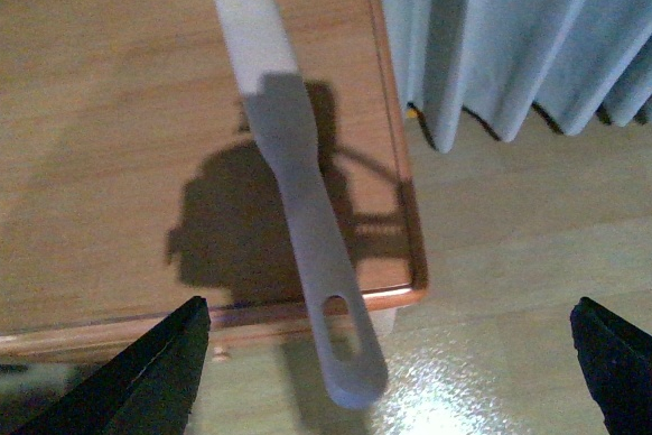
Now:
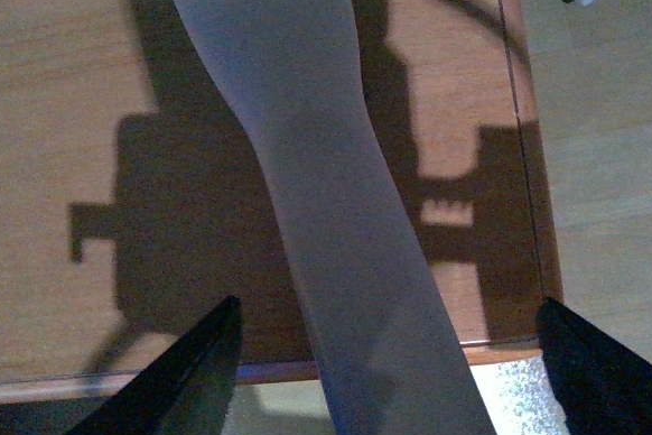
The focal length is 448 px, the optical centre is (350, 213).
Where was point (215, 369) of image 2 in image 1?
on the gripper
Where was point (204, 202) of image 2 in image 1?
[234, 224]
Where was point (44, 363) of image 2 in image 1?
[137, 312]
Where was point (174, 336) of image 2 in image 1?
[212, 294]
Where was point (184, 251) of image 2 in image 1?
[222, 249]
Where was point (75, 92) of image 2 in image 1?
[171, 172]
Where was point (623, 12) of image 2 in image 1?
[539, 149]
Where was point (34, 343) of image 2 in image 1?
[132, 301]
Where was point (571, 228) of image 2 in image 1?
[515, 316]
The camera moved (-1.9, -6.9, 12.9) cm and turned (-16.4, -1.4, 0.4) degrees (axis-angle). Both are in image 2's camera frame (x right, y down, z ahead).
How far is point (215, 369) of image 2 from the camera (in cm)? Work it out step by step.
In image 1: it moves with the camera, so can't triangulate
Depth by eye ≈ 8.6 cm
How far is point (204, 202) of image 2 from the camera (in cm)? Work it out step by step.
In image 1: (234, 224)
Lens distortion: small
Without the rotation = (234, 224) rotated by (16.4, 1.4, -0.4) degrees = (242, 94)
Parallax in y = 94 - 202 = -108 px
Pixels from centre = 94 - 213 = -119 px
Depth = (focal length * move down - pixels from centre * move ahead) / parallax = (448 * (-6.9) - (-119) * 12.9) / (-108) = (-3091.2 - (-1535.1)) / (-108) = -1556.1 / (-108) = 14.4 cm
